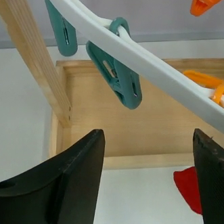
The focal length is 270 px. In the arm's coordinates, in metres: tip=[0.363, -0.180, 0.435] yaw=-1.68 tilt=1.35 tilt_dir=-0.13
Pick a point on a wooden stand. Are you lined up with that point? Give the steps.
Wooden stand: at (19, 27)
Where the gripper would land, going straight down: (128, 208)
Gap right in the image ≈ -0.129 m
Gap up in the image ≈ 0.146 m
Image right, in the arm's axes = (cos(yaw), sin(yaw)) = (cos(-1.68), sin(-1.68)) = (-0.109, -0.994)
Image up, in the arm's axes = (-sin(yaw), cos(yaw)) = (0.994, -0.109)
Move = gap right × image right + gap up × image up = -0.129 × (-0.109, -0.994) + 0.146 × (0.994, -0.109) = (0.159, 0.112) m
New position = tip + move = (0.363, -0.180) + (0.159, 0.112) = (0.522, -0.068) m
Distance to move = √(0.159² + 0.112²) = 0.194 m
Lined up (within 0.02 m)? 0.194 ≥ 0.02, so no
